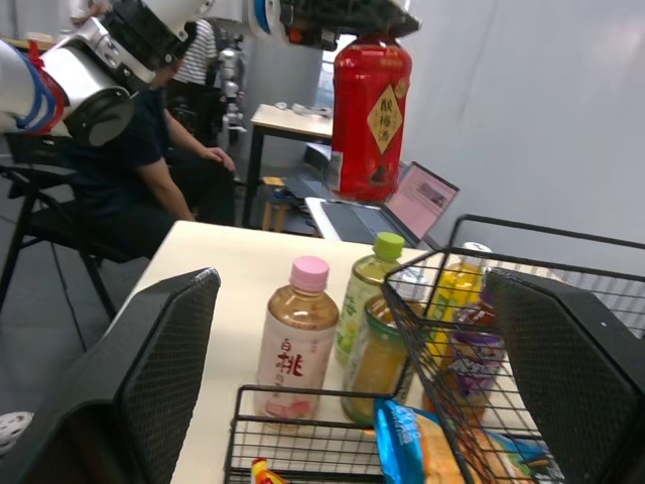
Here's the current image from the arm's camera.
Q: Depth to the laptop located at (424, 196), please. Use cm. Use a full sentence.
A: The range from the camera to the laptop located at (424, 196) is 119.1cm.
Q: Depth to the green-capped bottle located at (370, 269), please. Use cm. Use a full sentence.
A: The range from the camera to the green-capped bottle located at (370, 269) is 40.5cm.
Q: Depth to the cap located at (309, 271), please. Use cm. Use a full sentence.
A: The range from the camera to the cap located at (309, 271) is 31.1cm.
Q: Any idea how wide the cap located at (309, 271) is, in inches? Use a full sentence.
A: The physical width of the cap located at (309, 271) comes out to 1.1in.
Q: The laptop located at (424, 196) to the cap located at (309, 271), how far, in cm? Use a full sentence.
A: The laptop located at (424, 196) and the cap located at (309, 271) sit about 94.9cm from each other.
